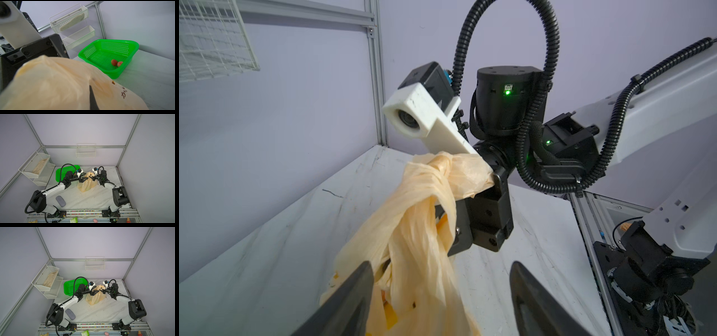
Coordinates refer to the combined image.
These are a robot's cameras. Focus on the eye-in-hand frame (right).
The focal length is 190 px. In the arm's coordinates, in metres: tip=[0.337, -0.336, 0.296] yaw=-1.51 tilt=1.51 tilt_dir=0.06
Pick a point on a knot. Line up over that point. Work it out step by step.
Knot: pixel (441, 165)
Where the gripper would land: (438, 297)
Gap right in the image ≈ -0.002 m
Gap up in the image ≈ 0.054 m
Image right, in the arm's axes = (cos(yaw), sin(yaw)) = (cos(-1.51), sin(-1.51)) = (0.061, -0.998)
Image up, in the arm's axes = (-sin(yaw), cos(yaw)) = (0.998, 0.061)
Move = gap right × image right + gap up × image up = -0.002 × (0.061, -0.998) + 0.054 × (0.998, 0.061) = (0.054, 0.005) m
Goal = tip + move = (0.337, -0.336) + (0.054, 0.005) = (0.391, -0.331) m
Distance to move = √(0.054² + 0.005²) = 0.054 m
Lined up to begin with (within 0.02 m)? 0.054 ≥ 0.02, so no
